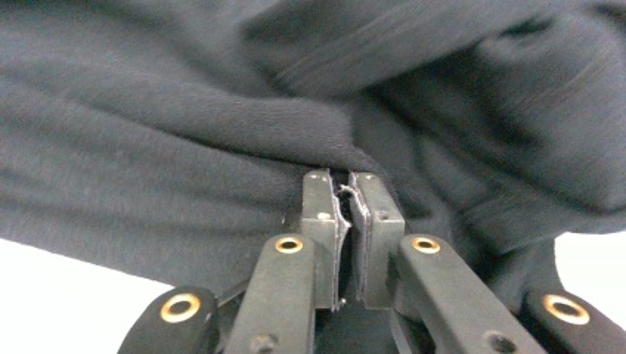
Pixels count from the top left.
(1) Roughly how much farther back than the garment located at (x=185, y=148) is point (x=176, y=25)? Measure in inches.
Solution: Approximately 0.9 inches.
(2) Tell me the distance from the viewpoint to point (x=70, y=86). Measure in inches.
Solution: The camera is 3.9 inches from point (x=70, y=86).
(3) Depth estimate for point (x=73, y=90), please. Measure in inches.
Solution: 3.9 inches or so.
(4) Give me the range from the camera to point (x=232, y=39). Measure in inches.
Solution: Approximately 6.3 inches.
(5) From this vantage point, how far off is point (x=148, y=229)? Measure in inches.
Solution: About 3.8 inches from the camera.
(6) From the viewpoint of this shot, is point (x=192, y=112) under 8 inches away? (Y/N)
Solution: Y
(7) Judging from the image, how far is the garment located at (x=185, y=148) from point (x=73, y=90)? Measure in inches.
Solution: 1.6 inches or so.
